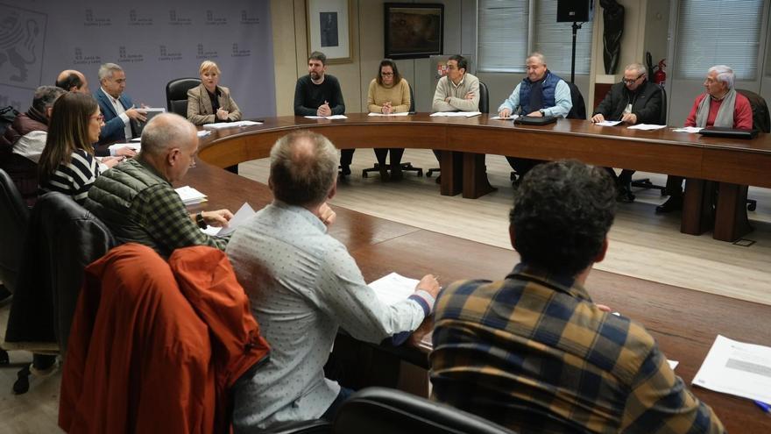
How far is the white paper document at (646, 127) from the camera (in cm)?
503.1
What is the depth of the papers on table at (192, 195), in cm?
303.3
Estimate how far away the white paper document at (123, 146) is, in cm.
416.0
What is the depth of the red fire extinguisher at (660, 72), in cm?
811.7
